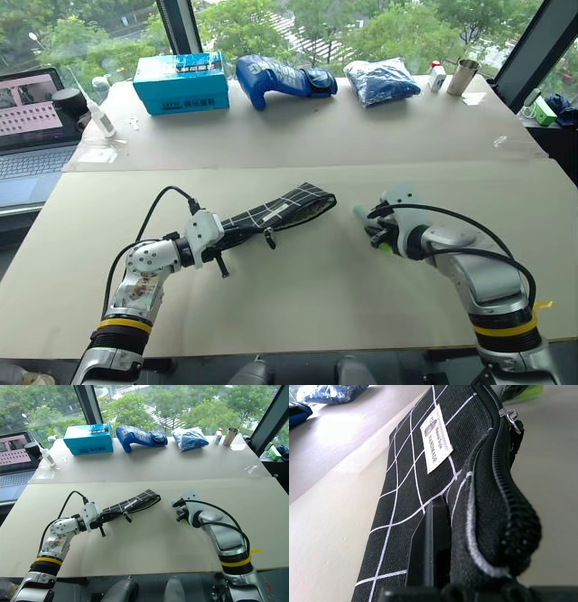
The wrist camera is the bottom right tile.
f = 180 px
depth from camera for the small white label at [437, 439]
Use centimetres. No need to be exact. Roughly 14 centimetres
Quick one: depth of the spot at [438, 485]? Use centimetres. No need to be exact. Roughly 12 centimetres
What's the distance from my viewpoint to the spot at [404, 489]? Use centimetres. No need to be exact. Roughly 15 centimetres
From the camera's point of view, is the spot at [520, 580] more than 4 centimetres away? Yes
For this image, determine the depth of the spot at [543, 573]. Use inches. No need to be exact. Roughly 3 inches
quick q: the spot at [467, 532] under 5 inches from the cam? Yes
